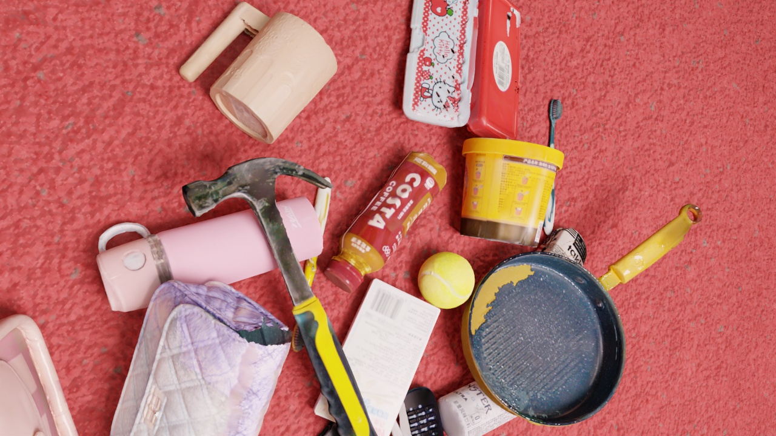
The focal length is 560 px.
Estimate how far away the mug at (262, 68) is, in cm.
55.9
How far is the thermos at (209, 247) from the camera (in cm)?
53.4
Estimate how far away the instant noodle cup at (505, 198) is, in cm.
66.4
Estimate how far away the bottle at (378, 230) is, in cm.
61.8
